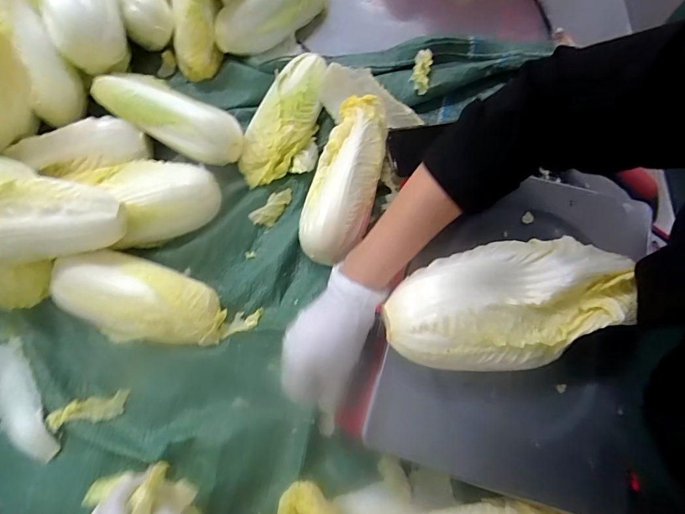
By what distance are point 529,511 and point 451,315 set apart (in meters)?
0.192

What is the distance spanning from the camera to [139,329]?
422 mm

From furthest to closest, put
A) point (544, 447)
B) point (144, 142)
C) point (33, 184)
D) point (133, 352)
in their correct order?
1. point (144, 142)
2. point (133, 352)
3. point (33, 184)
4. point (544, 447)

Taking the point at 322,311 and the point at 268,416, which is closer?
the point at 322,311

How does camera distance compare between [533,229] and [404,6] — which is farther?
[404,6]

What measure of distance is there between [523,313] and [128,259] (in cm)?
41.2

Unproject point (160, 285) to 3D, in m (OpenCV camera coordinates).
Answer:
(-0.198, 0.031, 0.433)

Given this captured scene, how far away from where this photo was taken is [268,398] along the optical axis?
17.39 inches

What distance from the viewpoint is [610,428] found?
0.335 metres

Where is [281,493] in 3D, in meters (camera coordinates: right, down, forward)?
(-0.063, 0.245, 0.413)

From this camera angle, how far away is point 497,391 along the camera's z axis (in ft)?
1.146

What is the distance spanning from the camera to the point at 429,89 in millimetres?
552

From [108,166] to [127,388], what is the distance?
25.8 centimetres

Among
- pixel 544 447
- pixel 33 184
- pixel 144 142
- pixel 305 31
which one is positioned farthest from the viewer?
pixel 305 31

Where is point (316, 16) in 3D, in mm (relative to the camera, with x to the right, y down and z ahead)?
(-42, -378, 627)

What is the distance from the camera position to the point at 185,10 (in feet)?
1.847

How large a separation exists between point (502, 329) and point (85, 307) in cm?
40.7

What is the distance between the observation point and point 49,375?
1.468 feet

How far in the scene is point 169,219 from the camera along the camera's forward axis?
0.475 meters

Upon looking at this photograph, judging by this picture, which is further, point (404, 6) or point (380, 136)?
point (404, 6)

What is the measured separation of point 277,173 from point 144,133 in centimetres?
17.3

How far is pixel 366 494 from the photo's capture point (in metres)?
0.404

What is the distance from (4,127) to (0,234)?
0.587ft
